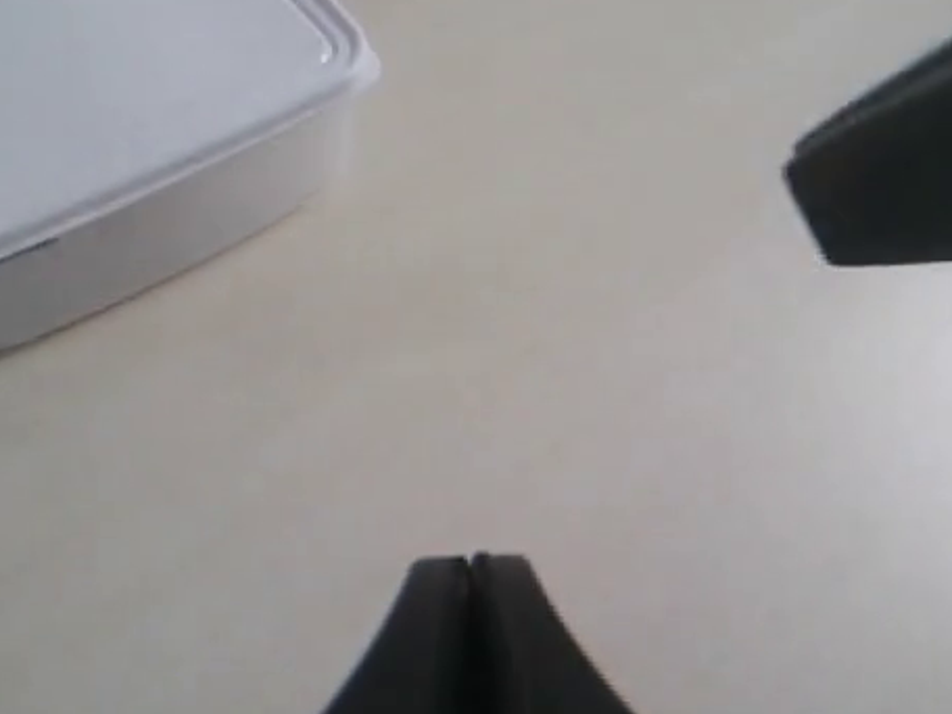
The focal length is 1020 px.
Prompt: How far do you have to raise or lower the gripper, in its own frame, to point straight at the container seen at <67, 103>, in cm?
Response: 3.1 up

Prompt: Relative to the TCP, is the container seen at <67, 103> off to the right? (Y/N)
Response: N

